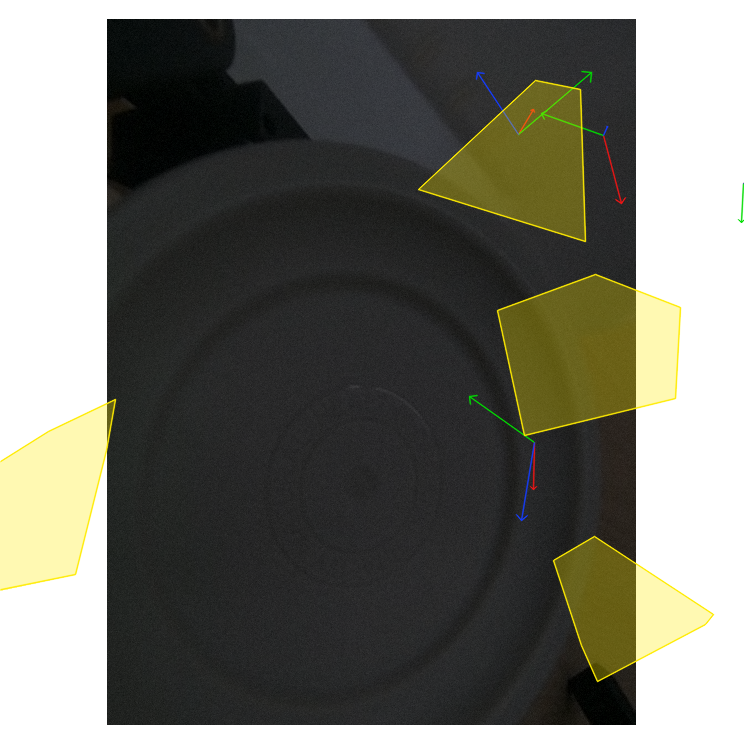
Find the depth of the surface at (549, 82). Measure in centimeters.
It's roughly 22.2 cm from the lens.

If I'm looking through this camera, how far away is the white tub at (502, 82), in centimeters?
23.0 cm.

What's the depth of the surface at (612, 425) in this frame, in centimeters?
Its depth is about 30.4 cm.

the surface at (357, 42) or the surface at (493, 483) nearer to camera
The closer one is the surface at (493, 483).

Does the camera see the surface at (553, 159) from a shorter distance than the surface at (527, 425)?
no

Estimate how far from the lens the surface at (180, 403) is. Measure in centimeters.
That's 6.3 cm.

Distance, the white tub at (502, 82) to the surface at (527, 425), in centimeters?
20.1 cm or so.

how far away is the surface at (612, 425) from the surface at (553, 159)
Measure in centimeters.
They're about 16.4 cm apart.

